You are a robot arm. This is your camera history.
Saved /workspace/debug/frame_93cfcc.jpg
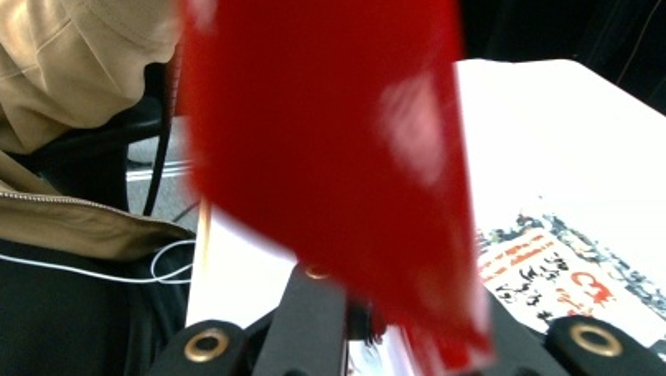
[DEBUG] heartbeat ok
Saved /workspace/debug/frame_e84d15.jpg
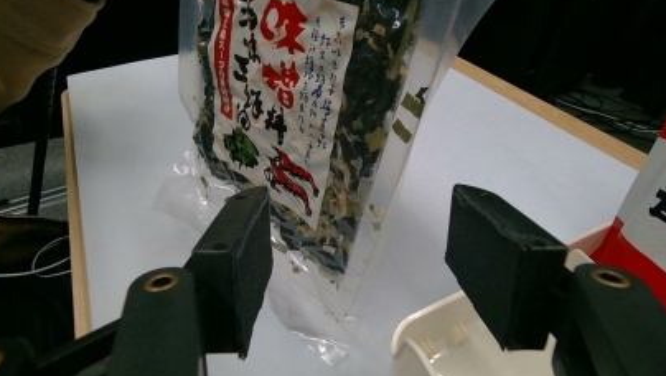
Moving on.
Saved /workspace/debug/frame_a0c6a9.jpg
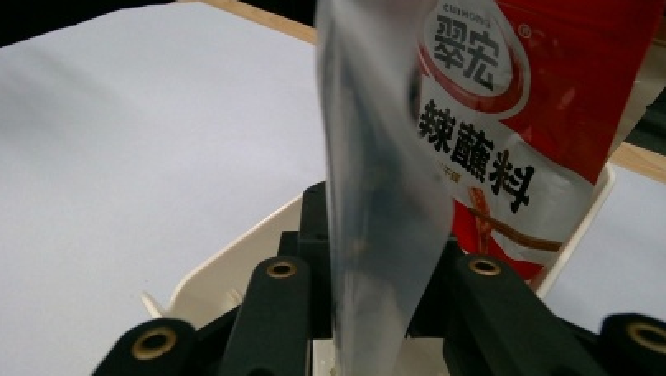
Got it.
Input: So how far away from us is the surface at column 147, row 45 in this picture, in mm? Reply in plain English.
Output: Close to 502 millimetres.
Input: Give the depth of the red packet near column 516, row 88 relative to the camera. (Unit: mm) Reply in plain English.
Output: Maybe 146 millimetres.
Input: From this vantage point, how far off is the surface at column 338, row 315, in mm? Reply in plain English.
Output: The depth is 79 millimetres.
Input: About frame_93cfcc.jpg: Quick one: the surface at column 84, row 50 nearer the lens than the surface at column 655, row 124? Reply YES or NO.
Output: YES.
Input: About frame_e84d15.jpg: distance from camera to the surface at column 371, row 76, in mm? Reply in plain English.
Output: About 166 millimetres.
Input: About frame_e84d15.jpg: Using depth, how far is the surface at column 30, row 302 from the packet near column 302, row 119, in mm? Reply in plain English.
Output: Estimated: 313 millimetres.
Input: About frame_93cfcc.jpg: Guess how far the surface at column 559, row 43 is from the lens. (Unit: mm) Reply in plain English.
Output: 1251 millimetres, roughly.
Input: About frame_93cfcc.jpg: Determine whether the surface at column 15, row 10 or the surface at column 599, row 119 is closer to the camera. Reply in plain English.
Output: That's the surface at column 15, row 10.
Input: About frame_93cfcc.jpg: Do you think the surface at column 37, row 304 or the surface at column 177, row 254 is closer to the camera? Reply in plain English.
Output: The surface at column 37, row 304 is closer.
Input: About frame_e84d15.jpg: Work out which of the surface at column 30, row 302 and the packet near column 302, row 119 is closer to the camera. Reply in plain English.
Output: The packet near column 302, row 119.
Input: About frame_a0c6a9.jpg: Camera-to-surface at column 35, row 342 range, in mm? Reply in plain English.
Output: Approximately 224 millimetres.
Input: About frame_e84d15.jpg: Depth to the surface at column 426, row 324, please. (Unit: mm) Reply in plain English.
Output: Depth: 204 millimetres.
